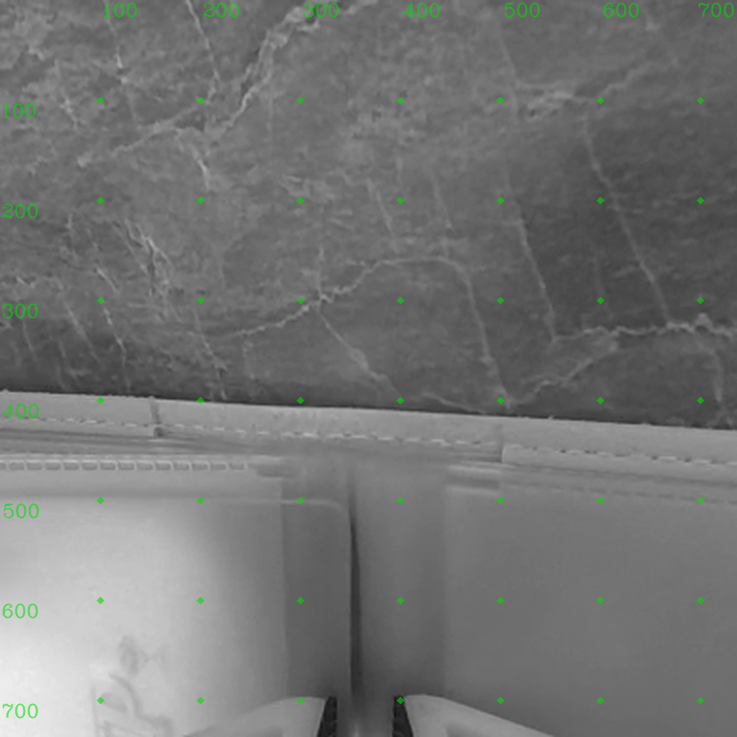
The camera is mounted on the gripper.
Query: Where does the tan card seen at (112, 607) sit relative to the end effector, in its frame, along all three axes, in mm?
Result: Left by 32 mm / up by 14 mm / forward by 6 mm
